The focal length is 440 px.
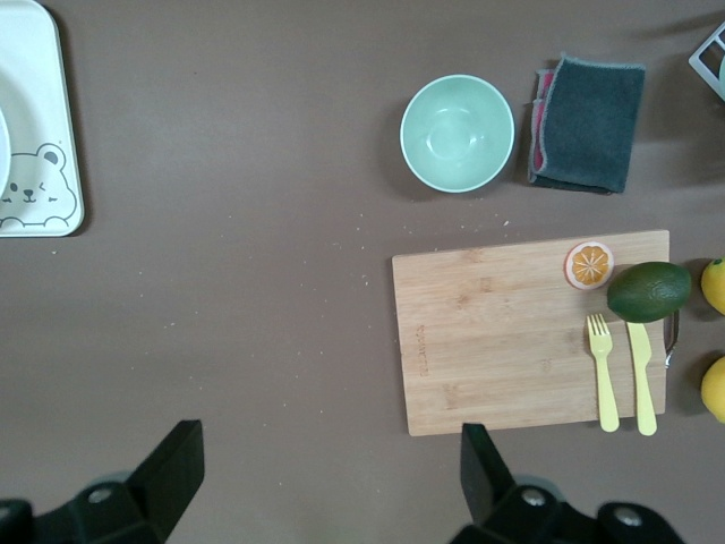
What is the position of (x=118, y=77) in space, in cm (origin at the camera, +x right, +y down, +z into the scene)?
(-29.3, -23.3, 51.5)

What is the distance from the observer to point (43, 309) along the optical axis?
56.9cm

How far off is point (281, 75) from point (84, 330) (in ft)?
1.361

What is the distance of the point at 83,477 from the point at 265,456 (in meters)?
0.265

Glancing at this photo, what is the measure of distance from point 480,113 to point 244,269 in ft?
1.099

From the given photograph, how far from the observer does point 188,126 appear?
522mm

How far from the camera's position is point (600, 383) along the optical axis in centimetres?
54.7

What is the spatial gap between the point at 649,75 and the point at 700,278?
251mm

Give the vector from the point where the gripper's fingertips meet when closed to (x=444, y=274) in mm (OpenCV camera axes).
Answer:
(106, -59, 366)

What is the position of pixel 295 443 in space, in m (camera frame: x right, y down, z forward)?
(-0.096, 0.231, 0.594)

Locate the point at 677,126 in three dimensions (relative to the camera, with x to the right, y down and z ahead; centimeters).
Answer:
(36.3, -17.2, 50.5)

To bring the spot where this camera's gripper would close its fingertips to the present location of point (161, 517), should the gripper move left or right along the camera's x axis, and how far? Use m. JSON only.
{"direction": "left", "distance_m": 0.045}

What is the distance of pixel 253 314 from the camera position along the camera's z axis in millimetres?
562

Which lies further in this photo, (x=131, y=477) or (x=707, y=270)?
(x=707, y=270)

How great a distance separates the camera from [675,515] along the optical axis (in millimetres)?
594

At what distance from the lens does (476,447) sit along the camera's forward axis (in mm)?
129

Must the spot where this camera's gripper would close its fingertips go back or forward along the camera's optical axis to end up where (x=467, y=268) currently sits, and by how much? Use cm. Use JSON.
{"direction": "forward", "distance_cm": 36.3}

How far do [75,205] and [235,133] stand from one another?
0.221 meters

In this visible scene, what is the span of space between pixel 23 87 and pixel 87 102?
7.5 centimetres

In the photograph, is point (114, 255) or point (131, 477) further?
point (114, 255)

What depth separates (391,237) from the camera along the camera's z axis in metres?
0.538

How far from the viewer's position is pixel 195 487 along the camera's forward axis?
0.141 m

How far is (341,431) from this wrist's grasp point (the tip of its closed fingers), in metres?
0.451

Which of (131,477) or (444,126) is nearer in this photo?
(131,477)

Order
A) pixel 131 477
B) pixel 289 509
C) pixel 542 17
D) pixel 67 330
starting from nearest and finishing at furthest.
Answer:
pixel 131 477 < pixel 542 17 < pixel 67 330 < pixel 289 509

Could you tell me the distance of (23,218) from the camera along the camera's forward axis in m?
0.544

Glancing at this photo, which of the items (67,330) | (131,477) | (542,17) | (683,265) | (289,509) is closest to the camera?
(131,477)
